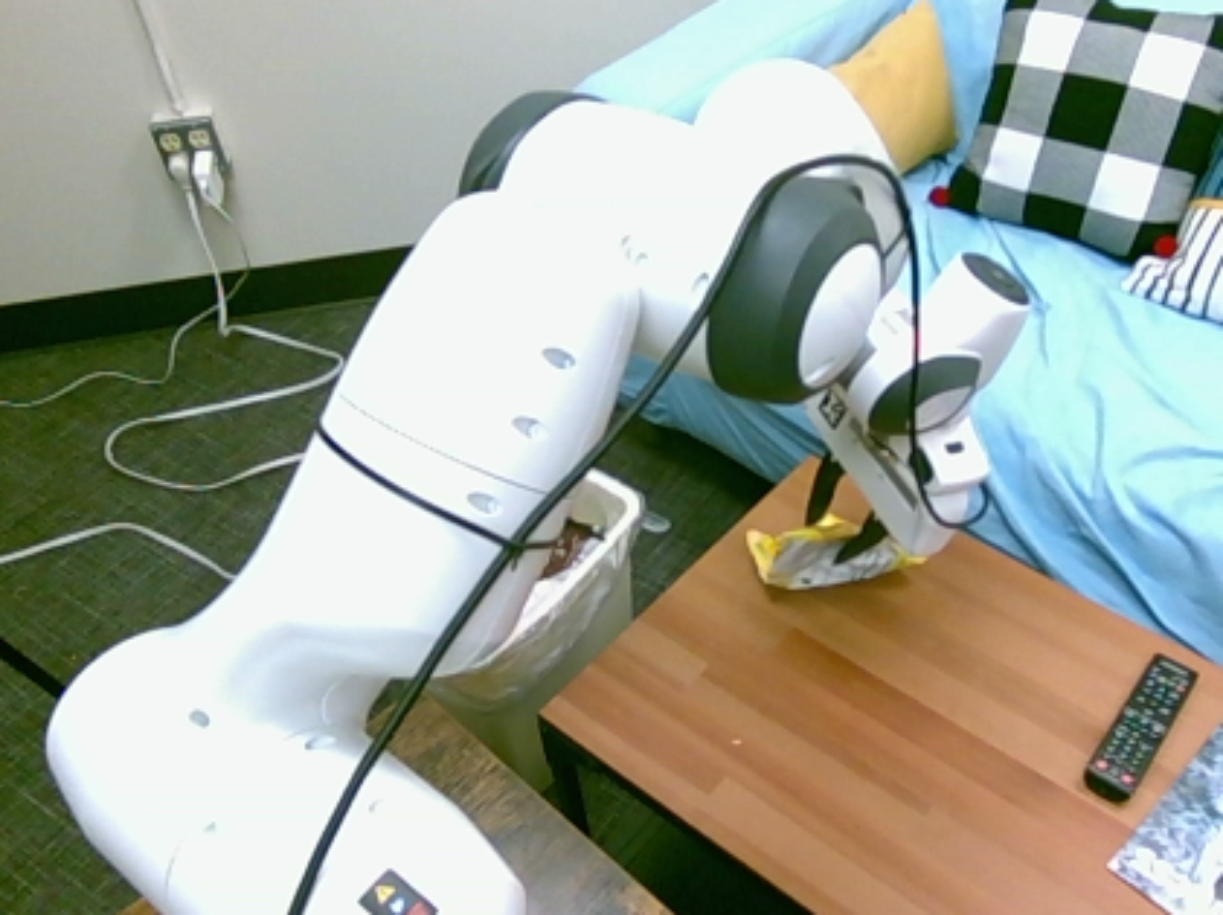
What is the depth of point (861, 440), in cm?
105.5
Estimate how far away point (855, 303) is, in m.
0.489
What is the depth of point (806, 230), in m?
0.476
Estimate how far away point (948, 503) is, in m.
0.988
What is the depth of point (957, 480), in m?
0.970
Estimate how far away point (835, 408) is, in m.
1.079
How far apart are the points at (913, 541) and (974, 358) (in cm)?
19.4
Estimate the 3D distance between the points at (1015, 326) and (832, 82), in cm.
38.9
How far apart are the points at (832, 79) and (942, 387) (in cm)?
33.8
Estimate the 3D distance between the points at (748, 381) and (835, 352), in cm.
4.0
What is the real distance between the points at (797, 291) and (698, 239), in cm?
5.0
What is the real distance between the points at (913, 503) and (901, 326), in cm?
20.1
